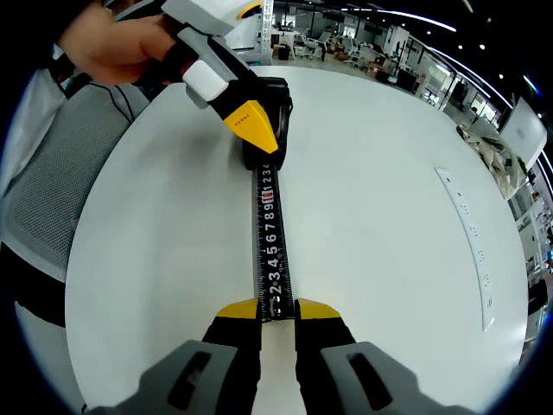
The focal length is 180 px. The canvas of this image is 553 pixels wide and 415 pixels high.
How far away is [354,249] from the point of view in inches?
6.02

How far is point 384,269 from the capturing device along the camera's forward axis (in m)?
0.144

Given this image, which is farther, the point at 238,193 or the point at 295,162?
the point at 295,162

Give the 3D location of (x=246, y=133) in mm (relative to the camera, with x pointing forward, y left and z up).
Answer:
(130, 26, 62)

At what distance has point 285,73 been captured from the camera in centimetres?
38.7

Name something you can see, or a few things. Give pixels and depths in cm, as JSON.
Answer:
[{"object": "blade", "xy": [268, 233], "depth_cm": 14.0}]

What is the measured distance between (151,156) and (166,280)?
0.175 meters

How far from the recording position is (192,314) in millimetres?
116

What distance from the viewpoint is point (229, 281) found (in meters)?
0.133

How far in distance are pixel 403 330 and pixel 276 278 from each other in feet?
0.430

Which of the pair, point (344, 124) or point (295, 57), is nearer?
point (344, 124)

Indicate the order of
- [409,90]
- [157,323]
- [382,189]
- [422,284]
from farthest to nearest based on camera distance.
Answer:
[409,90] → [382,189] → [422,284] → [157,323]

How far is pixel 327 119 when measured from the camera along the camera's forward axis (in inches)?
10.19

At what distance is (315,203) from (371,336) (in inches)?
5.32

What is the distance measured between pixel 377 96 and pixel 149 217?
556 millimetres

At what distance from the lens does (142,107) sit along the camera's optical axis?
29.1cm

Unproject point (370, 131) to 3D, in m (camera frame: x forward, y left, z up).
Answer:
(0.255, -0.150, 0.137)

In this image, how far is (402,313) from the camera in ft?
0.400
